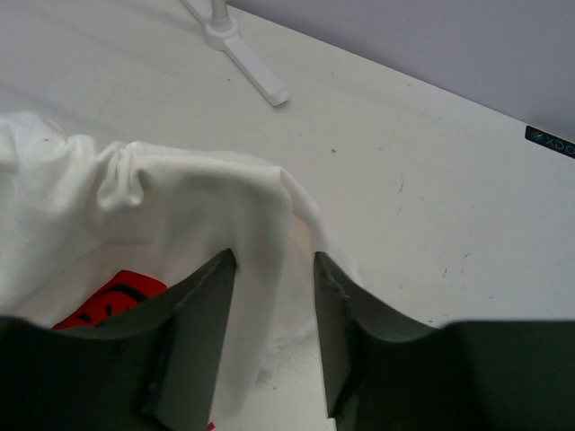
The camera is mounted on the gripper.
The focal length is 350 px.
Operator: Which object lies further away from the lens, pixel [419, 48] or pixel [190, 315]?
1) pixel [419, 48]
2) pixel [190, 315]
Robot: 1
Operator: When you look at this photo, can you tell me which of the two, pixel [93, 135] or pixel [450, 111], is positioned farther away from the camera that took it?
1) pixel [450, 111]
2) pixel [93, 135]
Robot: 1
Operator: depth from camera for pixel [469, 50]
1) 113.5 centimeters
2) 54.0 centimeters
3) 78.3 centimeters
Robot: 2
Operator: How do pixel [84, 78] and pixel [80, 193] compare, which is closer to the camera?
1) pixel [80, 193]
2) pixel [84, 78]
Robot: 1
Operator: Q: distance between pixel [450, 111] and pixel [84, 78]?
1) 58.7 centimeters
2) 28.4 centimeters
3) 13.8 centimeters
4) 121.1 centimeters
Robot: 1
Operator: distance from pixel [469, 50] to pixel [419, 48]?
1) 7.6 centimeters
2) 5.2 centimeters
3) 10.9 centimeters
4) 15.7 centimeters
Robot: 1
